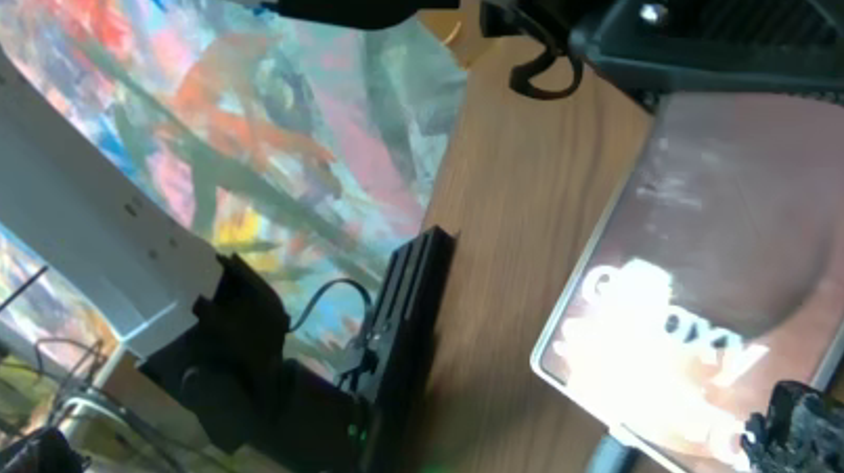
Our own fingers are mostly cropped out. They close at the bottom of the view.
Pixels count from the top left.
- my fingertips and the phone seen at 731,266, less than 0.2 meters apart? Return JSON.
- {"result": true}
